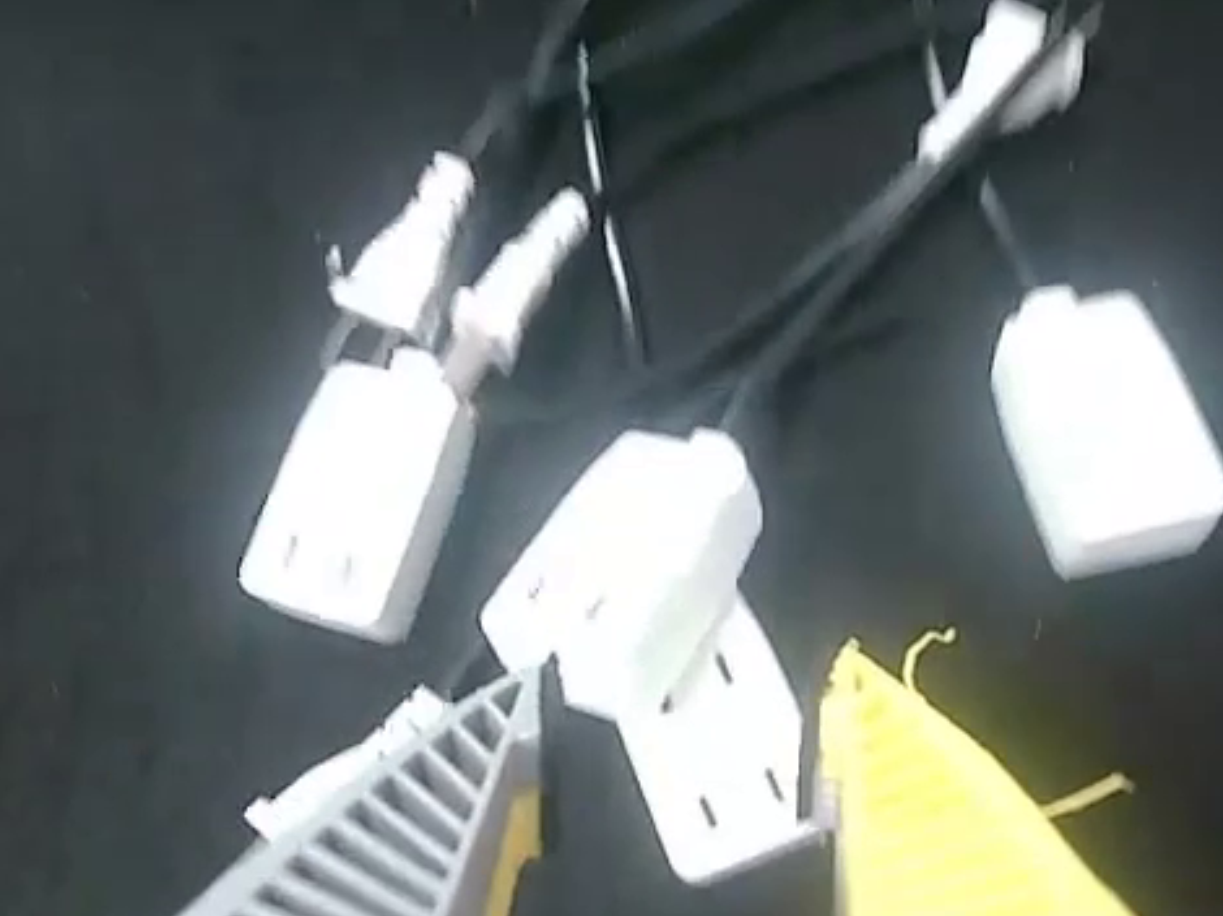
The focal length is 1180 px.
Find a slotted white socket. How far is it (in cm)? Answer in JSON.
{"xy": [727, 755], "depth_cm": 20.4}
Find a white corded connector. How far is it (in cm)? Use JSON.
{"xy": [631, 565], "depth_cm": 20.1}
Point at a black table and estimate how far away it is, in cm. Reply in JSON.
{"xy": [74, 225], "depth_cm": 29.2}
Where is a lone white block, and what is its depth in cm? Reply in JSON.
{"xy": [1112, 433], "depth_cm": 22.0}
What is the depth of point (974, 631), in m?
0.23
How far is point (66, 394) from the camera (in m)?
0.27
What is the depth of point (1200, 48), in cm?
28.1
